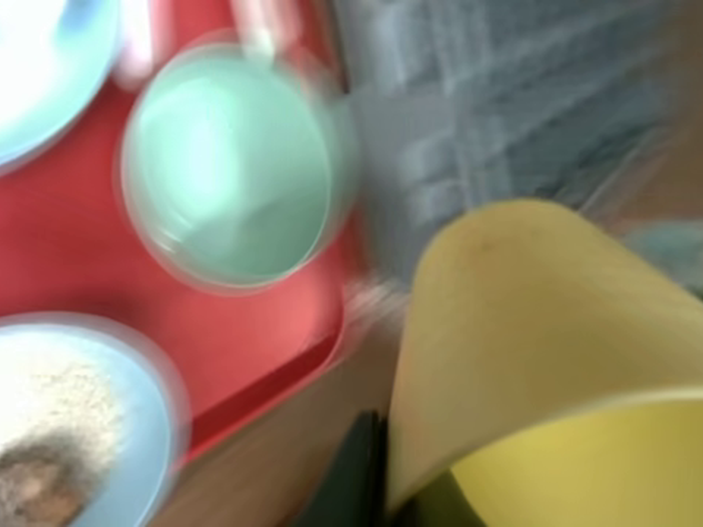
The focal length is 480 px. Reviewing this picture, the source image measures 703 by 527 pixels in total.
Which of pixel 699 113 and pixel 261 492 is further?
pixel 699 113

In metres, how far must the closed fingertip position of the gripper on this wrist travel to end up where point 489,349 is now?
0.032

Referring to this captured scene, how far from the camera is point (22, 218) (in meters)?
0.222

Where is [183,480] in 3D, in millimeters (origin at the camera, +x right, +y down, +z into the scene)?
(-99, 130, 291)

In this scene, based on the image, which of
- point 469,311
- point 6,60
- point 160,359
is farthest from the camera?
point 160,359

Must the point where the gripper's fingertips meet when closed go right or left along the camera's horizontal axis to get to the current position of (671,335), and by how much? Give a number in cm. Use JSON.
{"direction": "right", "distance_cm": 3.9}

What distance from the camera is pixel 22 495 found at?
0.215 meters

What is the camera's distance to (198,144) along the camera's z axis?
0.871 feet

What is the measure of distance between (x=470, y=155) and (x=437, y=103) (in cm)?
4.4

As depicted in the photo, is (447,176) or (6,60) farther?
(447,176)

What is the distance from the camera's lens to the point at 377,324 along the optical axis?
39.4 centimetres

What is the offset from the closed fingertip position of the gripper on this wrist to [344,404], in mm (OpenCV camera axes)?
(-12, 78, 283)

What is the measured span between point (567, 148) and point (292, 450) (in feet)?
1.210

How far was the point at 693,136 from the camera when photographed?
2.300 feet

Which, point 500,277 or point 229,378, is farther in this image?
point 229,378

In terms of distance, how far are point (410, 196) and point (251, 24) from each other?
145 millimetres

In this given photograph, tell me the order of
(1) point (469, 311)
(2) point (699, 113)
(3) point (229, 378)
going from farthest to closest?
(2) point (699, 113)
(3) point (229, 378)
(1) point (469, 311)

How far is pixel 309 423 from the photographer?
0.356 metres

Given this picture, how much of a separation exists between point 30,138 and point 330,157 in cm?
14.0

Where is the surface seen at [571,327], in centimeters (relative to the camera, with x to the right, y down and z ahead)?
(3.4, 1.0, 7.0)

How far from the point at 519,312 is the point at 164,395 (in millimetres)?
219

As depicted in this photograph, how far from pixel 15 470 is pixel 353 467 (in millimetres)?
216

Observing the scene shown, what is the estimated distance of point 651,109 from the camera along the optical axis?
593 millimetres

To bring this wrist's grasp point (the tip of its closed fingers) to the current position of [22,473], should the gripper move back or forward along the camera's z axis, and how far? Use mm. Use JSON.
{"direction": "forward", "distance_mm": 123}

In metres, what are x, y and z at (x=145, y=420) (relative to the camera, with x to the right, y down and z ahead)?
(-0.103, 0.079, 0.247)

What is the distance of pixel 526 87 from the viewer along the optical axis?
0.394 metres

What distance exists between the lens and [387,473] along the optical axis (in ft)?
0.238
